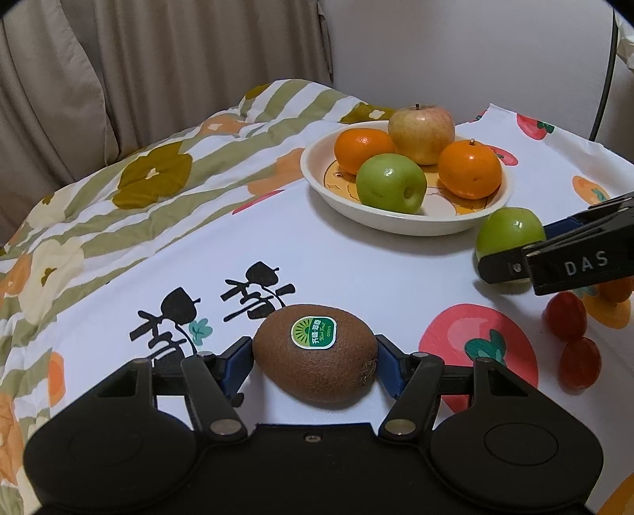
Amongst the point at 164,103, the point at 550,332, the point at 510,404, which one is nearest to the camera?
the point at 510,404

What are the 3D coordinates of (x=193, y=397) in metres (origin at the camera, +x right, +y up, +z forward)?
(-0.033, -0.034, 0.073)

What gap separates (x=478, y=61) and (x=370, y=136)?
837 millimetres

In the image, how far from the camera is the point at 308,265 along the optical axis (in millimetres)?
216

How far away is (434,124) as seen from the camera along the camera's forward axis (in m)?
0.24

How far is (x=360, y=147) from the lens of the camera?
0.817ft

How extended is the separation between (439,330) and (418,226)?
72 mm

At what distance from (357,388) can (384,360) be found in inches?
0.73

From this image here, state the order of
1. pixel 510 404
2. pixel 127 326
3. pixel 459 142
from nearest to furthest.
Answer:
pixel 510 404
pixel 127 326
pixel 459 142

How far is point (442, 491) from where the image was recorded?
0.132ft

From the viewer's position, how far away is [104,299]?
0.712ft

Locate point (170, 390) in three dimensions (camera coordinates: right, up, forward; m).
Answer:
(-0.050, -0.041, 0.090)

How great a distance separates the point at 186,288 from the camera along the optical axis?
0.703 ft

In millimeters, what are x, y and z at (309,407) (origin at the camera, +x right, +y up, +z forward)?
(-2, -71, 147)

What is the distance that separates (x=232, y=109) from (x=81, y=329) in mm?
1164

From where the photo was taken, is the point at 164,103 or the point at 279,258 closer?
the point at 279,258

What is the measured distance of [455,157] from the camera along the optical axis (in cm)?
21.6

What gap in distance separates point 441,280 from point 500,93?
90.8 cm

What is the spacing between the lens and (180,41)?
80.4cm

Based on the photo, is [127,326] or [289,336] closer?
[289,336]

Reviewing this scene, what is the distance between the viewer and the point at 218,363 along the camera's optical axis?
107mm

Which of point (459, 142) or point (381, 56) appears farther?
point (381, 56)
